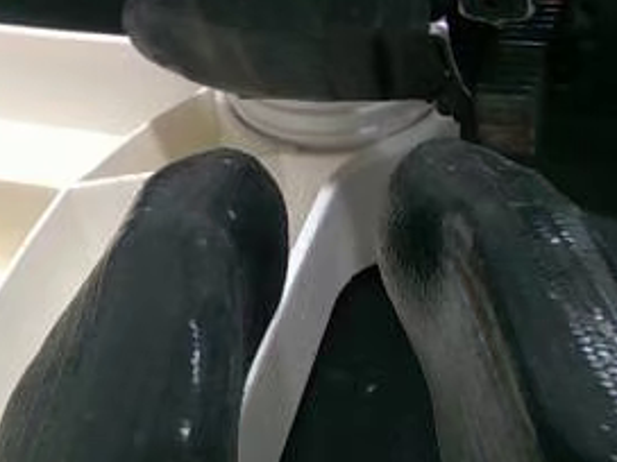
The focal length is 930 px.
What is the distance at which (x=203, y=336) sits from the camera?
67mm

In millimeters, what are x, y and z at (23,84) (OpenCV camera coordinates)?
(-71, -36, 222)

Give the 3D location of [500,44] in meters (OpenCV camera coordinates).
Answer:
(0.030, -0.029, 0.145)

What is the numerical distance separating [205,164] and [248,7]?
6.2cm

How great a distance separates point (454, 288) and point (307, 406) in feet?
0.33

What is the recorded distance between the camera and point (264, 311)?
89 mm

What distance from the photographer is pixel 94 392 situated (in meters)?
0.06

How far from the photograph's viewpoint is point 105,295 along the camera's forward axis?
0.228ft

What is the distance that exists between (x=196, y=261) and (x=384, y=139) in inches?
4.19

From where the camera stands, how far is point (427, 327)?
0.08 meters

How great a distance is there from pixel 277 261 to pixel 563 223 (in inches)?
1.27

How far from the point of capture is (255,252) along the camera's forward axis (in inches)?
3.37

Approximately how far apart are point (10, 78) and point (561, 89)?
135mm

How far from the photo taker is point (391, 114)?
0.563ft

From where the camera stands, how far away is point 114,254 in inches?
3.01

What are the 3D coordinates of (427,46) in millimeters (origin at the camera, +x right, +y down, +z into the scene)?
(18, -29, 142)

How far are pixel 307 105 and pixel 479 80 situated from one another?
0.04 m

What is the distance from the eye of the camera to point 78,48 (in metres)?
0.21
